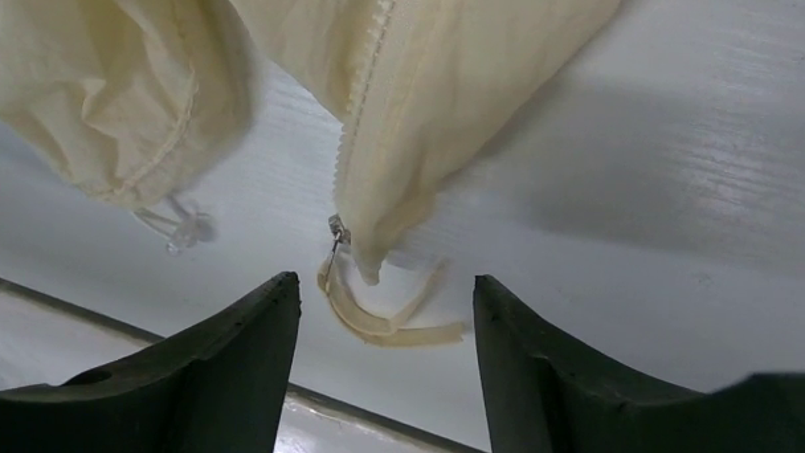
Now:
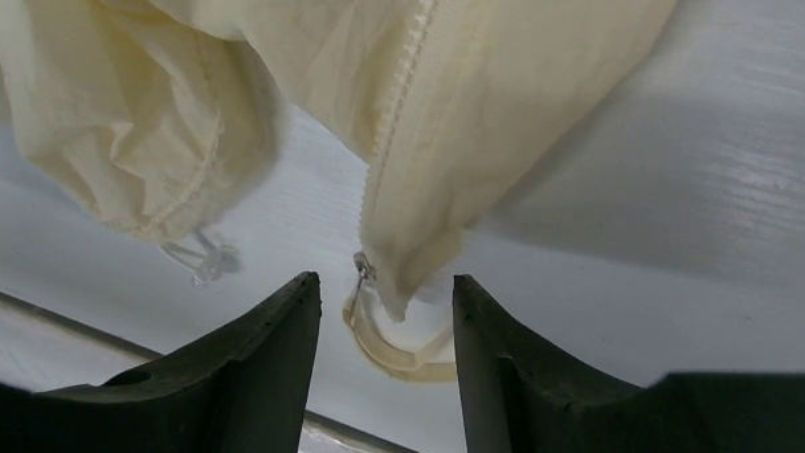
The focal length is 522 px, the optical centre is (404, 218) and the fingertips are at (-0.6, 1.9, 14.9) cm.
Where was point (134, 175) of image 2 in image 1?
[106, 135]
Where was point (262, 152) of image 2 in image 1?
[237, 115]
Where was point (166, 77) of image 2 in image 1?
[138, 32]
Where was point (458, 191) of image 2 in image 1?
[430, 151]
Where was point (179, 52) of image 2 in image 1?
[152, 7]
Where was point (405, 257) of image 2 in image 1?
[379, 220]
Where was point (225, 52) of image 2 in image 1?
[199, 8]
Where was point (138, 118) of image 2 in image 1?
[110, 75]
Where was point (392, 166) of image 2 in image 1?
[366, 124]
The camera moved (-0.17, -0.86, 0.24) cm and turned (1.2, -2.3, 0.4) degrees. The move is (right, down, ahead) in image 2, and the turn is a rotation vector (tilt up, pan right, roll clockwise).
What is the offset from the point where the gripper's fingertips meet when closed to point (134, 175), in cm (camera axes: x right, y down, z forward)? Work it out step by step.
Same point in image 1: (106, 135)
Lens distortion: small
Without the rotation = (106, 135) rotated by (-1.2, 2.3, -0.4) degrees = (134, 150)
Parallax in y = 150 - 175 = -25 px
Pixels from centre = 150 - 218 = -68 px
Depth = (focal length * move down - pixels from centre * move ahead) / parallax = (522 * (-0.86) - (-68) * 0.24) / (-25) = (-448.92 - (-16.32)) / (-25) = -432.6 / (-25) = 17.3 cm
Right of the camera ~ -9.1 cm
Down from the camera ~ -1.4 cm
Offset = (right, down, depth) - fingertips = (-9.1, -1.4, 17.3) - (-0.6, 1.9, 14.9) = (-8.5, -3.3, 2.4) cm
Would the fingertips close on that exact spot? no
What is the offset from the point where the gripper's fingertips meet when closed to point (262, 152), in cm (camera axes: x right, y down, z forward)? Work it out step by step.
Same point in image 1: (237, 115)
Lens distortion: small, but the parallax is too slight for a reliable depth
Estimated depth ~ 17.7 cm
Right of the camera = (x - centre x) * depth / focal length = (262 - 404) * 17.7 / 522 = -4.8 cm
Down from the camera = (y - centre y) * depth / focal length = (152 - 218) * 17.7 / 522 = -2.2 cm
Offset = (right, down, depth) - fingertips = (-4.8, -2.2, 17.7) - (-0.6, 1.9, 14.9) = (-4.2, -4.1, 2.8) cm
Would the fingertips close on that exact spot? no
